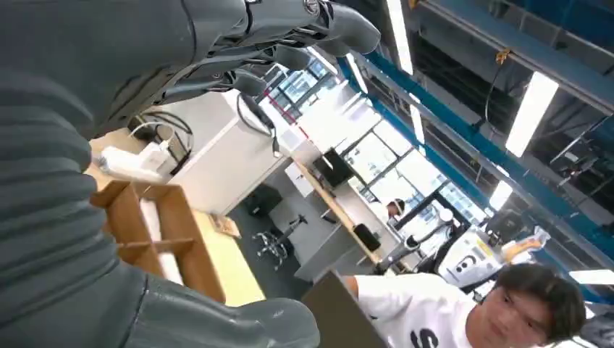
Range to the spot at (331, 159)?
302 cm
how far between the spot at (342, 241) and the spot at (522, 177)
267 cm
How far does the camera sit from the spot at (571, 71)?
206 cm
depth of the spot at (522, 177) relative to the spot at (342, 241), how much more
114 cm
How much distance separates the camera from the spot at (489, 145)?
399 cm
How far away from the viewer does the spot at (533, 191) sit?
379 cm
